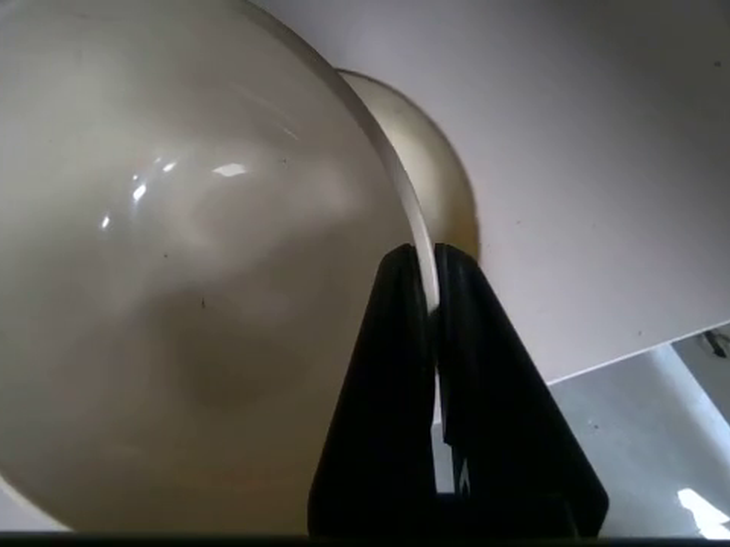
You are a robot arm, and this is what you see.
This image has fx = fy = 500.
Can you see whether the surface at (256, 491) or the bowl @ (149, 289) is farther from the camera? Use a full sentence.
Between the surface at (256, 491) and the bowl @ (149, 289), the object deeper in the scene is the bowl @ (149, 289).

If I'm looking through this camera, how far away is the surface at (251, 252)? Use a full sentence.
The camera is separated from the surface at (251, 252) by 206 millimetres.

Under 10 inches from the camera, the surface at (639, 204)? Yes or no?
yes

